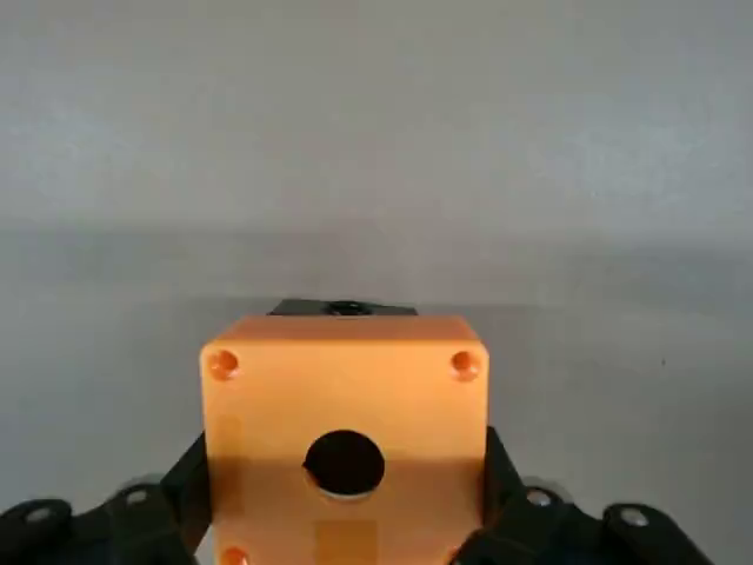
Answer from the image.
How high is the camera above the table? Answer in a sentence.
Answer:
It's 0.221 m up.
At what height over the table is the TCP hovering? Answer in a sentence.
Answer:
The drop is 0.076 m.
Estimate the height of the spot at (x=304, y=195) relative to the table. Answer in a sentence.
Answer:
It's 0.000 m up.
